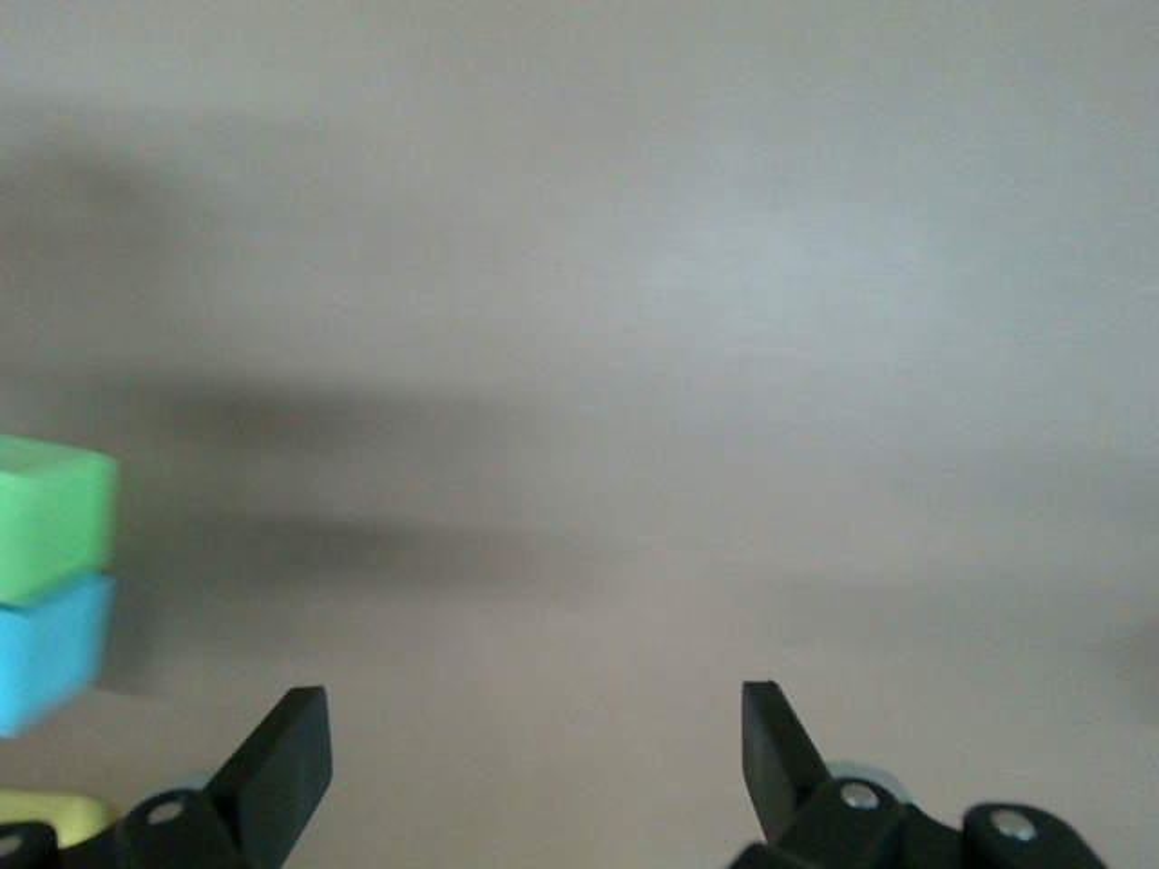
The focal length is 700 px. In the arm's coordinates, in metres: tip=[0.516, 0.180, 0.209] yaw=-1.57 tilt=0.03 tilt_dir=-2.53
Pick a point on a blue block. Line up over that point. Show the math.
Blue block: at (55, 634)
Going straight down, the gripper lands at: (553, 494)
Gap right in the image ≈ -0.252 m
Gap up in the image ≈ -0.062 m
Image right, in the arm's axes = (cos(yaw), sin(yaw)) = (cos(-1.57), sin(-1.57)) = (0.001, -1.000)
Image up, in the arm's axes = (-sin(yaw), cos(yaw)) = (1.000, 0.001)
Move = gap right × image right + gap up × image up = -0.252 × (0.001, -1.000) + (-0.062) × (1.000, 0.001) = (-0.062, 0.252) m
Goal = tip + move = (0.516, 0.180) + (-0.062, 0.252) = (0.454, 0.432) m
Length of the move = √((-0.062)² + 0.252²) = 0.260 m
Already lined up (within 0.02 m)? 0.260 ≥ 0.02, so no
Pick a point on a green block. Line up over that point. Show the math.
Green block: at (58, 489)
Going straight down, the gripper lands at: (553, 494)
Gap right in the image ≈ -0.240 m
Gap up in the image ≈ 0.013 m
Image right, in the arm's axes = (cos(yaw), sin(yaw)) = (cos(-1.57), sin(-1.57)) = (0.001, -1.000)
Image up, in the arm's axes = (-sin(yaw), cos(yaw)) = (1.000, 0.001)
Move = gap right × image right + gap up × image up = -0.240 × (0.001, -1.000) + 0.013 × (1.000, 0.001) = (0.013, 0.240) m
Goal = tip + move = (0.516, 0.180) + (0.013, 0.240) = (0.529, 0.420) m
Length of the move = √(0.013² + 0.240²) = 0.240 m
Already lined up (within 0.02 m)? 0.240 ≥ 0.02, so no
